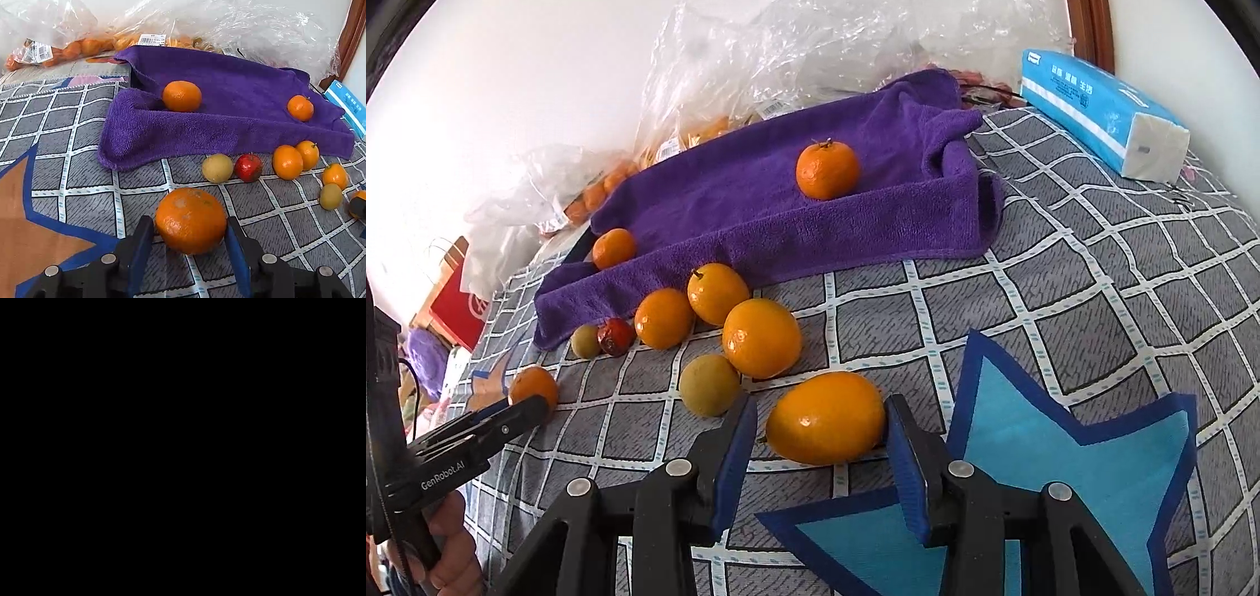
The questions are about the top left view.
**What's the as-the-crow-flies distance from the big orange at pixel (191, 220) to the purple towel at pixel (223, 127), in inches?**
About 3.6 inches.

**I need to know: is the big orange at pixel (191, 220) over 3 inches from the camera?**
Yes.

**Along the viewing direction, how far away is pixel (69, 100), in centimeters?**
About 20.4 centimeters.

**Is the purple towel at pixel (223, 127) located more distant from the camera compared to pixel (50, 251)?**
Yes.

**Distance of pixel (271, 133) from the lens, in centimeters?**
About 17.7 centimeters.

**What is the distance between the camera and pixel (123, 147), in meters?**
About 0.143 meters.

